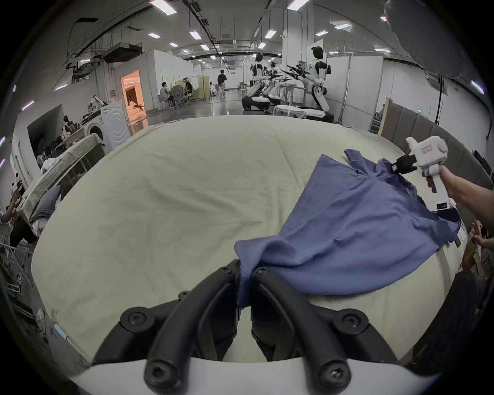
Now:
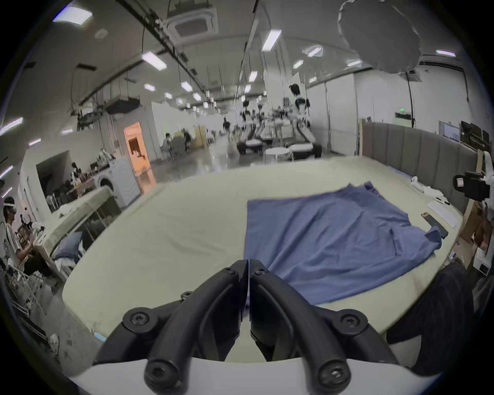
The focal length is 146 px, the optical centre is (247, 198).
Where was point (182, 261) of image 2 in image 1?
[161, 221]
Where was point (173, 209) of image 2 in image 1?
[161, 149]
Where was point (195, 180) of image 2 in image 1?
[194, 121]
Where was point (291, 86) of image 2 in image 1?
[313, 48]
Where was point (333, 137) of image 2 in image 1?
[346, 113]
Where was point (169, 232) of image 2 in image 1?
[149, 176]
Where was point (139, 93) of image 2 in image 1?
[142, 40]
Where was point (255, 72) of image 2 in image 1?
[273, 31]
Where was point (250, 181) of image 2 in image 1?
[264, 127]
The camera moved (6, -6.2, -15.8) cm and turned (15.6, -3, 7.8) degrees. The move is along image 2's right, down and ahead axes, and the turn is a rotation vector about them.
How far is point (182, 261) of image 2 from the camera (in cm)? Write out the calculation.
Same point in image 1: (161, 221)
Lens distortion: too large to triangulate
Depth by eye ≈ 36.3 cm
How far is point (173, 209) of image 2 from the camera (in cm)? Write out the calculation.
Same point in image 1: (161, 149)
Lens distortion: too large to triangulate
Depth by eye ≈ 65.5 cm
